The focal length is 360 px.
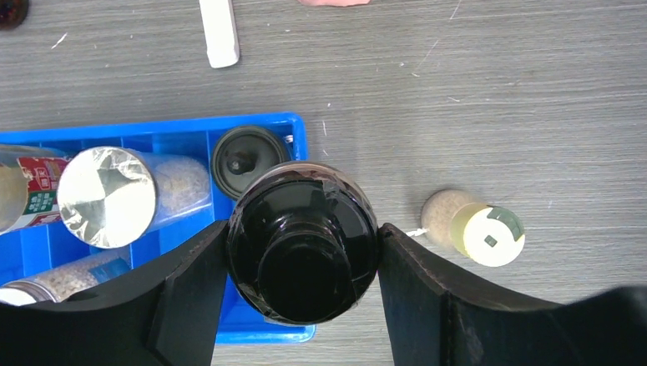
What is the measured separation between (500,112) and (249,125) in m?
0.268

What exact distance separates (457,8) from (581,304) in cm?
40.9

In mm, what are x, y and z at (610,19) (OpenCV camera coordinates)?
(294, -168, 381)

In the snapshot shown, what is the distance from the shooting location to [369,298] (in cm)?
39.5

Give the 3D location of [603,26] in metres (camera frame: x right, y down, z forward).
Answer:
(0.287, -0.161, 0.381)

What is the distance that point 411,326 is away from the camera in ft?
0.326

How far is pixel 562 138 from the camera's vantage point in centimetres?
38.6

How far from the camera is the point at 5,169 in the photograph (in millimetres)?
224

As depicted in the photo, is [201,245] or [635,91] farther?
[635,91]

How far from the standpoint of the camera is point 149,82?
39.0cm

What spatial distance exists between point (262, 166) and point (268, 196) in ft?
0.497

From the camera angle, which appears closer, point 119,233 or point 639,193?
point 119,233

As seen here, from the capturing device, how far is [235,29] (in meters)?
0.375

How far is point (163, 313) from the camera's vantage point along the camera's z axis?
0.080 meters

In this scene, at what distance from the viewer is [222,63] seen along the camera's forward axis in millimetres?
365

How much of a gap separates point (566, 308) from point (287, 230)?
80 millimetres

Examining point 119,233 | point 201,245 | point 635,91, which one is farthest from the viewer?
point 635,91

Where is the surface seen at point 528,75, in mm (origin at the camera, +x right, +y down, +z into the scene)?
(213, -112, 384)

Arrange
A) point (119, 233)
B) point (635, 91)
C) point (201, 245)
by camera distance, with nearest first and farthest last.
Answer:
point (201, 245) → point (119, 233) → point (635, 91)

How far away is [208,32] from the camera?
0.367 meters

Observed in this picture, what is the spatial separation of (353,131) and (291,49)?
0.110m

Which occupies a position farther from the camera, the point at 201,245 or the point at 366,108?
the point at 366,108

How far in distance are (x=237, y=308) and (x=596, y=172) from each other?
40.1cm
